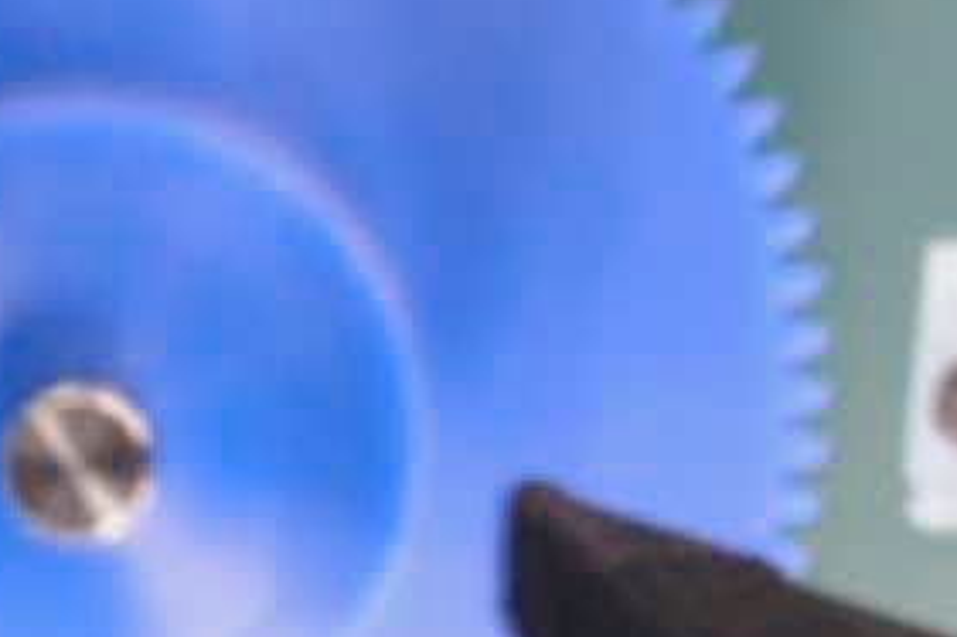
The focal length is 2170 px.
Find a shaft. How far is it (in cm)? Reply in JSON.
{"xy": [80, 458], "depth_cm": 15.9}
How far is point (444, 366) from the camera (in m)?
0.183
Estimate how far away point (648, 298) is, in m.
0.183
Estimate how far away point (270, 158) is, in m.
0.173
